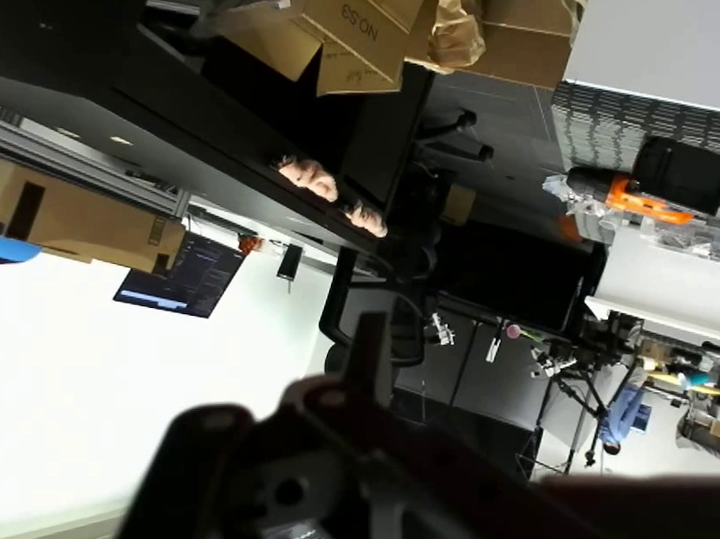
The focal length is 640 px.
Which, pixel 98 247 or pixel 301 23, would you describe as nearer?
pixel 301 23

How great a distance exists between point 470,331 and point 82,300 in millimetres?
2379

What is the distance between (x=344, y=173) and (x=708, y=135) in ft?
3.140

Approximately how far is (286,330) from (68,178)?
2.667 metres

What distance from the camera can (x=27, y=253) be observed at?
1661 millimetres

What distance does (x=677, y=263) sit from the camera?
110.7cm

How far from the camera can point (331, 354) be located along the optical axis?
2.631 meters

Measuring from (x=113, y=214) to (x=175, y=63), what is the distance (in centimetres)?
79.5

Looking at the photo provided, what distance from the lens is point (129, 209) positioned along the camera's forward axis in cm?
174.5

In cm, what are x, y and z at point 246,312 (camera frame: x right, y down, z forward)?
(-64.3, 24.9, 378.3)

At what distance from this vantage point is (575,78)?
2.566ft

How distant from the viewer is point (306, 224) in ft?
5.236

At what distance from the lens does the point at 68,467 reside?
315.2 centimetres

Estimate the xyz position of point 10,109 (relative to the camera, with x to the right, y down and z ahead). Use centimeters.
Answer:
(-67.2, -31.3, 133.1)

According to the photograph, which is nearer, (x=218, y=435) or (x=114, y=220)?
(x=218, y=435)

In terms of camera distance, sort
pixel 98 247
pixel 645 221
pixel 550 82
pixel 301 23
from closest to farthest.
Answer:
pixel 645 221 → pixel 550 82 → pixel 301 23 → pixel 98 247

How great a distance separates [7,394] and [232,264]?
3.550ft

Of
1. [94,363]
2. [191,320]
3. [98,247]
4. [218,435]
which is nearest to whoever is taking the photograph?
[218,435]

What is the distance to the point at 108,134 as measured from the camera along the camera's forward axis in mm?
1188

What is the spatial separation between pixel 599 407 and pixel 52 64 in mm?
3305

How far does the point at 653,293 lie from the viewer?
1117 millimetres

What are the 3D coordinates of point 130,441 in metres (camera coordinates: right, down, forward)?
(-1.153, 0.878, 3.424)

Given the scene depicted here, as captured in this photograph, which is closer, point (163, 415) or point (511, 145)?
point (511, 145)
